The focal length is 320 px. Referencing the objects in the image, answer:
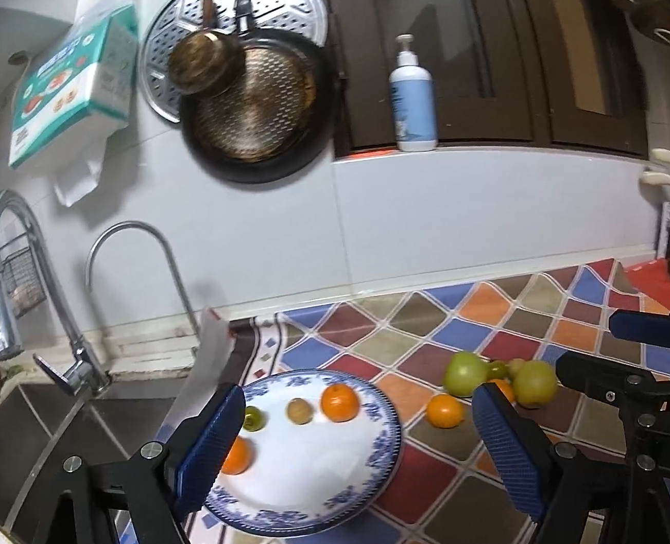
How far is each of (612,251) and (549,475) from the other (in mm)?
655

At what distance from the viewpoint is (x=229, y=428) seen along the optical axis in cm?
9.2

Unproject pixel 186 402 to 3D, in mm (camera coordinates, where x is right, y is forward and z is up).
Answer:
(-186, 335, -155)

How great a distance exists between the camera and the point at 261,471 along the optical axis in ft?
0.817

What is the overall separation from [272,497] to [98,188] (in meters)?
0.529

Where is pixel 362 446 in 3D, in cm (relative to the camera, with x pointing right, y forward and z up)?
(2.4, 25.9, -16.1)

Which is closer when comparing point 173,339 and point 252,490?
point 252,490

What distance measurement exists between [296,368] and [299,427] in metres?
0.111

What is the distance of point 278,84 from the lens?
342 mm

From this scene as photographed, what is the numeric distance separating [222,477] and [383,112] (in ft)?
1.746

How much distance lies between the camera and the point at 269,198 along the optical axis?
439 millimetres

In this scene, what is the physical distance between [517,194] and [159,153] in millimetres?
560

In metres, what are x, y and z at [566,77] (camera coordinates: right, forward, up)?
(0.439, 0.408, 0.400)

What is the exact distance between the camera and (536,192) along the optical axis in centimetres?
43.2

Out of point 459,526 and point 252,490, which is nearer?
point 459,526

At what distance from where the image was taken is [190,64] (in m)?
0.278

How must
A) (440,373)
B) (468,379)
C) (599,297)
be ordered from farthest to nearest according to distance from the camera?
(599,297) > (440,373) > (468,379)

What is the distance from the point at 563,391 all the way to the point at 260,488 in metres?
0.329

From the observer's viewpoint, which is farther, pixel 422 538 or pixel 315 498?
pixel 315 498

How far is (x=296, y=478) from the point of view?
0.778 ft

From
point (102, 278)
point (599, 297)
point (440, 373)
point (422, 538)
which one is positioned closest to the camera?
point (422, 538)

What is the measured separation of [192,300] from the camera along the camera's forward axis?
493 millimetres

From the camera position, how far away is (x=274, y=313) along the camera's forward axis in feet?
1.542
